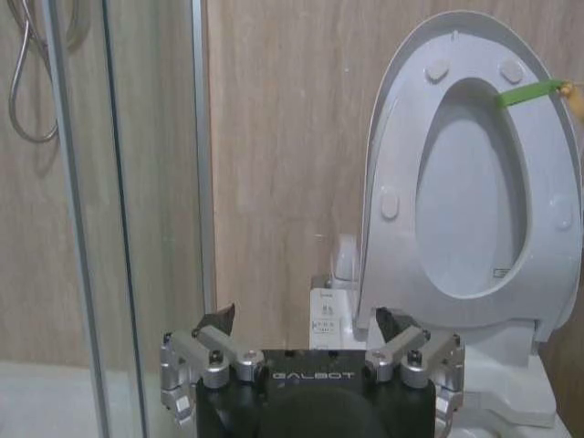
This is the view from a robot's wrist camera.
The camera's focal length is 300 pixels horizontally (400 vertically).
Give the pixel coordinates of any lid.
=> column 470, row 209
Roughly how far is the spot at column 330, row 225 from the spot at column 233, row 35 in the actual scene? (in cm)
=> 49.6
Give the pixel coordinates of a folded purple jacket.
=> Not in the image
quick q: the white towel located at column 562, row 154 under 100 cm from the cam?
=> No white towel in view
